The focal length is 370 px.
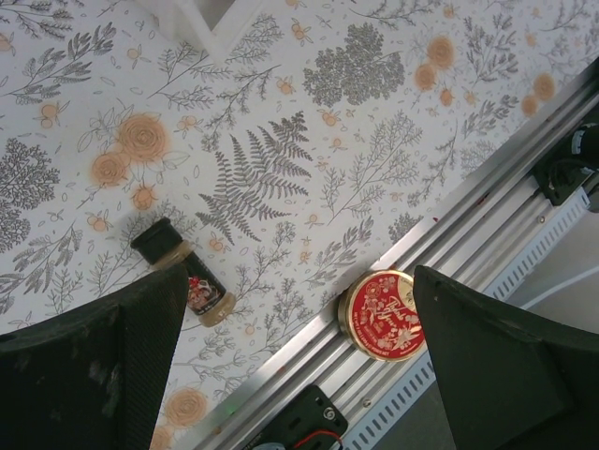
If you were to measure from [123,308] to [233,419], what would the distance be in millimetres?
343

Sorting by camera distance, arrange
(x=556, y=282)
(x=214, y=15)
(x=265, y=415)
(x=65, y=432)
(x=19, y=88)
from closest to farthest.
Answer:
(x=65, y=432), (x=19, y=88), (x=214, y=15), (x=265, y=415), (x=556, y=282)

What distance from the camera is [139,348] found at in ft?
0.334

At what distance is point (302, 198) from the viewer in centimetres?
39.8

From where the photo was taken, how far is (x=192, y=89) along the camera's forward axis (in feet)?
1.172

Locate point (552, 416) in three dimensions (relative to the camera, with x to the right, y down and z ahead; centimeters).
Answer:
(5.0, 3.7, 7.1)

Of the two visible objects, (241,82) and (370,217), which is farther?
(370,217)

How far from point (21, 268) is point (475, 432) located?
0.361 metres

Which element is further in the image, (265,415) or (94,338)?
(265,415)

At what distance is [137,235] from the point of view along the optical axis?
0.345 meters

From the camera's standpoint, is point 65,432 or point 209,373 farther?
point 209,373

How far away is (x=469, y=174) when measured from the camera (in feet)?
1.549

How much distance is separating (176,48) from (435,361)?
0.353 metres

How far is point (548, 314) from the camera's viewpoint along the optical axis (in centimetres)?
52.6

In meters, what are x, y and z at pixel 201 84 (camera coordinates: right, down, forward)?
(-0.093, -0.139, 0.360)

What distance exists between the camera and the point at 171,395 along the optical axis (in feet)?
1.182

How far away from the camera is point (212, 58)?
32.7 cm

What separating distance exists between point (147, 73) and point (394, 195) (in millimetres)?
294

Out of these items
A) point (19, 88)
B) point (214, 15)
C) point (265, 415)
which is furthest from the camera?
point (265, 415)

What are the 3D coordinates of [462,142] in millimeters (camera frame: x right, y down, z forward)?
(214, -106, 467)

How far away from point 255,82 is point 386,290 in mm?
260

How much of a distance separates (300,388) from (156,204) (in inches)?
9.83

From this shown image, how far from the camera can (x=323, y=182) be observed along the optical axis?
406mm
